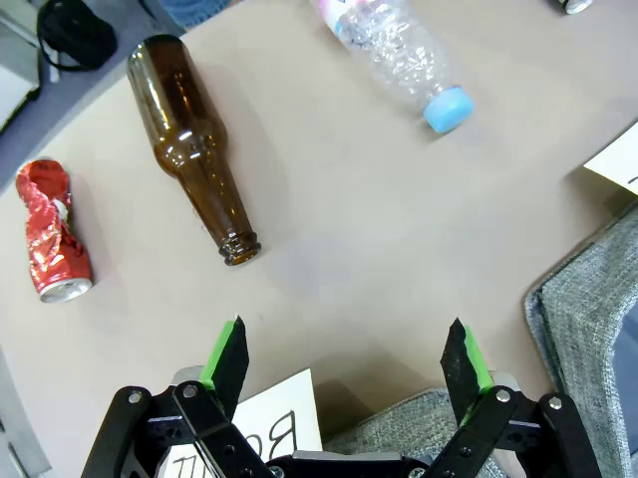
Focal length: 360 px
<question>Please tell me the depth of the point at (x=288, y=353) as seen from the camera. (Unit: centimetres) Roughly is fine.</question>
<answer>I'd say 24 centimetres.</answer>
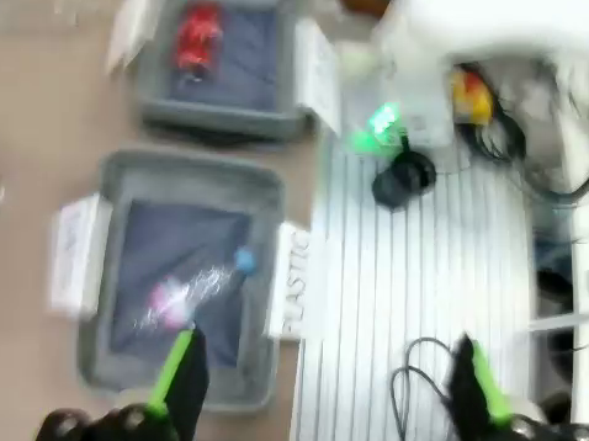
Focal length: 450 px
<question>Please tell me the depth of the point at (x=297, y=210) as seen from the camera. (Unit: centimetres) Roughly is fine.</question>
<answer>I'd say 61 centimetres.</answer>
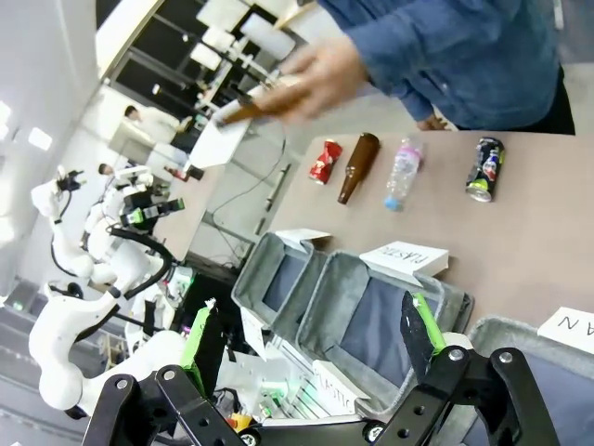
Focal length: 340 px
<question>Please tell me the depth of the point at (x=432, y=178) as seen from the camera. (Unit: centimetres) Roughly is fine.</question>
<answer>I'd say 67 centimetres.</answer>
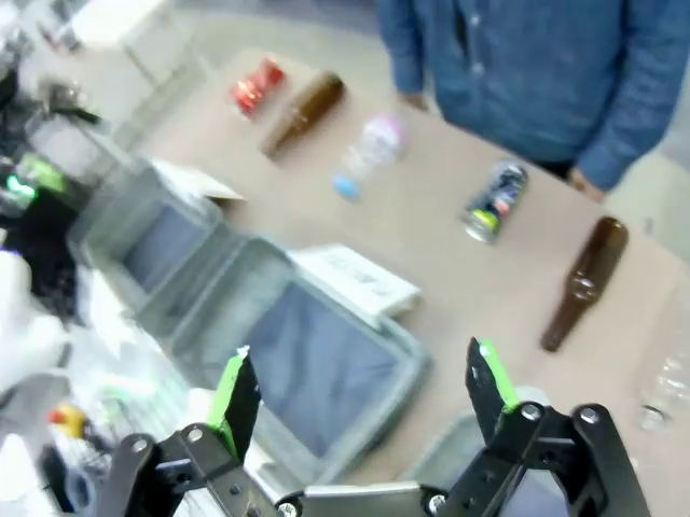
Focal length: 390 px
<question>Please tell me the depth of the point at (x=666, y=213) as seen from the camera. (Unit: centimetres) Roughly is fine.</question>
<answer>I'd say 121 centimetres.</answer>
